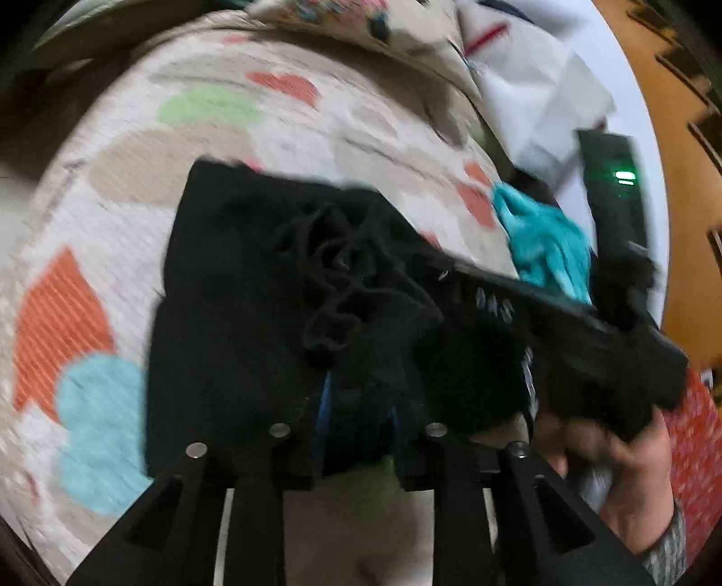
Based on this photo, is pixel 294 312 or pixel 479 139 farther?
pixel 479 139

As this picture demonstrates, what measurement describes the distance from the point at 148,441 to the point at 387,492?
0.448 feet

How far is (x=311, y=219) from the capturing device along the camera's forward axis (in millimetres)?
166

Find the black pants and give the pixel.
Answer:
[271, 289]

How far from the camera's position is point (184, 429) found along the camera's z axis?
0.316 ft

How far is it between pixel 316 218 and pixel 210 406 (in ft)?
0.408

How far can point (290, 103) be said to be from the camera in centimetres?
23.5

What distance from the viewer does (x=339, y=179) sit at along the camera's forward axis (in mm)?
237

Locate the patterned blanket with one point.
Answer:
[113, 189]

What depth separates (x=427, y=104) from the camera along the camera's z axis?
40.2cm

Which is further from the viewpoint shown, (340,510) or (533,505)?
(340,510)

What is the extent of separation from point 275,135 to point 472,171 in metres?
0.359

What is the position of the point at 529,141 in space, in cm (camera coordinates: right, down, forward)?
(34.8, -33.4, 42.2)

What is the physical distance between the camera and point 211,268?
13.2 centimetres

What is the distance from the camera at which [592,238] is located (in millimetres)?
485

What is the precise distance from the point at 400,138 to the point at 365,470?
0.378 m

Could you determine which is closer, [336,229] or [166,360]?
[166,360]

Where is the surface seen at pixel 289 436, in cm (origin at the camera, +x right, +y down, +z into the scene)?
(-2.0, 3.8, 7.2)

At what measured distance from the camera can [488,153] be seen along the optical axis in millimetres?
522
